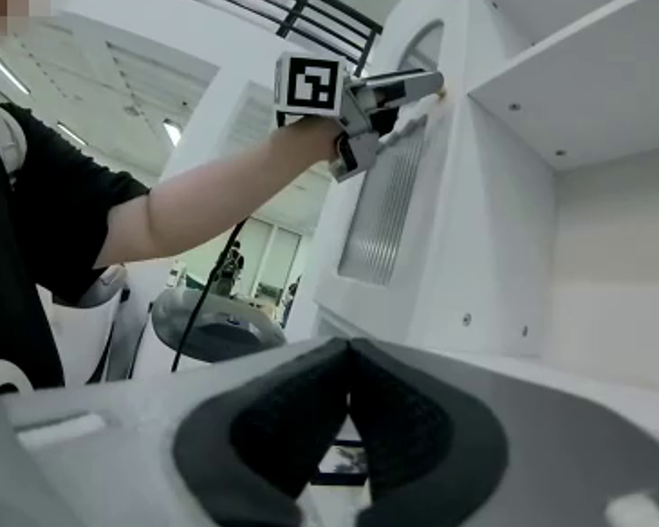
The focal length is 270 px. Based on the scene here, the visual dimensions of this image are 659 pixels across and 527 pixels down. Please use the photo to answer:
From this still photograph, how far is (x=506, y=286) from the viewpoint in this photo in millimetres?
310

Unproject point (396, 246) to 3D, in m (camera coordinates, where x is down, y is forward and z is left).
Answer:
(-0.021, 0.349, -0.087)

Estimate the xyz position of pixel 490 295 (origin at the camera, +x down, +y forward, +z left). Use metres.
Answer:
(0.044, 0.298, -0.188)

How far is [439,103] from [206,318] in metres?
0.894

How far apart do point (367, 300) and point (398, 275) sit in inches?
2.57

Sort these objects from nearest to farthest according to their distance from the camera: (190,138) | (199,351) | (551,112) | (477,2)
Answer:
(551,112), (477,2), (199,351), (190,138)

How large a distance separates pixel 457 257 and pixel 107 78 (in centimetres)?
402.3

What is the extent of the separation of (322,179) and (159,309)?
118.15 inches

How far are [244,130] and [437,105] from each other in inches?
111.78

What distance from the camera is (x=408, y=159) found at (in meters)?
0.370

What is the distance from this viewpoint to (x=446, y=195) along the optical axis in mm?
270

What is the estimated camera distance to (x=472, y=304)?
28.7cm

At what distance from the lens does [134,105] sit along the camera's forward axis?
278.5 centimetres

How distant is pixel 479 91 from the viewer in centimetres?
26.6

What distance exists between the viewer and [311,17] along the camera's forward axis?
6.175 ft

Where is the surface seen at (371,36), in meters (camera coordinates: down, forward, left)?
(-2.136, 2.008, -0.379)

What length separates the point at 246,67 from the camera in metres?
1.503

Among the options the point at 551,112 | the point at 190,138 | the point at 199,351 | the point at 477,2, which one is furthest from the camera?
the point at 190,138

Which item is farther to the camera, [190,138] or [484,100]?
[190,138]

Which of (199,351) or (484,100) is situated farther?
(199,351)

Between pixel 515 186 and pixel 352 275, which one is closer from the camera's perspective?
pixel 515 186

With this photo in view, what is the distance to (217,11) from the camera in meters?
1.376

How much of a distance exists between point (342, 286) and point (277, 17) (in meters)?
2.596
